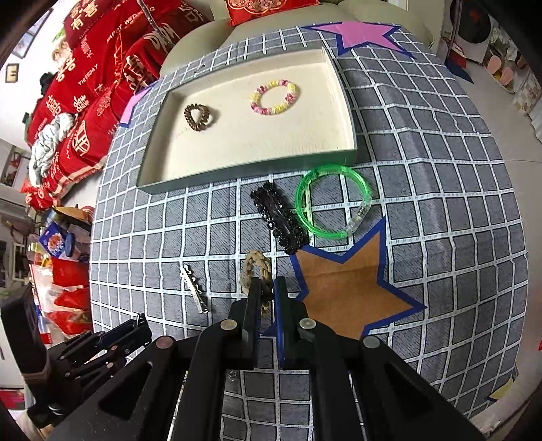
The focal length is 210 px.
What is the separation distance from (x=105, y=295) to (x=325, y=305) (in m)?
0.380

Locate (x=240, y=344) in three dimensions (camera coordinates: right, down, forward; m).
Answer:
(-0.009, 0.040, 0.067)

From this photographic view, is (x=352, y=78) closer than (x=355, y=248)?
No

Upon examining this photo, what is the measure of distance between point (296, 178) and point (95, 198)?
1.895m

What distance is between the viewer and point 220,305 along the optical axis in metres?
0.220

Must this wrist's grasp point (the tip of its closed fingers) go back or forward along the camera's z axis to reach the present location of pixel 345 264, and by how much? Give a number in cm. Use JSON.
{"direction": "forward", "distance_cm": 6.0}

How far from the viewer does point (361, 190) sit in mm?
190

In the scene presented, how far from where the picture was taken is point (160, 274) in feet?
0.837

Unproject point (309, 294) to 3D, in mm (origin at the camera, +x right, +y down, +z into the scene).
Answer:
(43, 61, 195)

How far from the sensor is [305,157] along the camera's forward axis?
0.623 feet

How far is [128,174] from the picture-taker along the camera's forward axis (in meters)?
0.328

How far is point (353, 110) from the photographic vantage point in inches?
8.48

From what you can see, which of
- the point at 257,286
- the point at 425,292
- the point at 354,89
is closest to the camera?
the point at 257,286

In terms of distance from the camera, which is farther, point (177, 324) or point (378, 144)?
point (177, 324)

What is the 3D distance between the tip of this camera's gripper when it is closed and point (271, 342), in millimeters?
103

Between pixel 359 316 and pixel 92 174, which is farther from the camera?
pixel 92 174

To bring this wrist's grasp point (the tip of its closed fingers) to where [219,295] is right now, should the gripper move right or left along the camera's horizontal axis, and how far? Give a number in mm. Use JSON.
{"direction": "left", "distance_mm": 53}

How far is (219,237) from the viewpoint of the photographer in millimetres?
237

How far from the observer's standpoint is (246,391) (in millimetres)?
190

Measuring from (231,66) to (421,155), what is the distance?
31.1 centimetres

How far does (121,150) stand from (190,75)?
0.231 metres

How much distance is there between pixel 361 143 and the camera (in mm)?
205

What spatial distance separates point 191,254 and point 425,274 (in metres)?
0.265

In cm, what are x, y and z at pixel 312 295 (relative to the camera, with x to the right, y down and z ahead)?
(4.6, 6.3, 19.3)

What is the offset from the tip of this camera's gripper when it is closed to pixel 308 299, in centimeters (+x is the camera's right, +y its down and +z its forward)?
(4.1, 2.9, 6.5)

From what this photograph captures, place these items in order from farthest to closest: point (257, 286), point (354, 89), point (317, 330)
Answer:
point (354, 89)
point (257, 286)
point (317, 330)

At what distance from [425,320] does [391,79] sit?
0.322 meters
